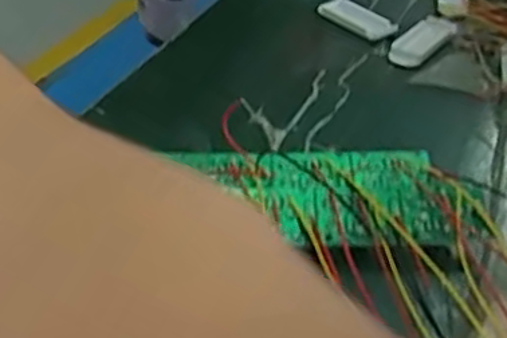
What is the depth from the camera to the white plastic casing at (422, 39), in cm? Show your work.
Opposite edges: (393, 65), (447, 19)
Actual size parallel to the image plane ≈ 4.3 cm
Apparent size = sqrt((447 - 393)^2 + (65 - 19)^2) = 71 px
Focal length ≈ 800 px
Depth = focal length * actual size / apparent size = 800 * 4.3 / 71 = 48.5 cm
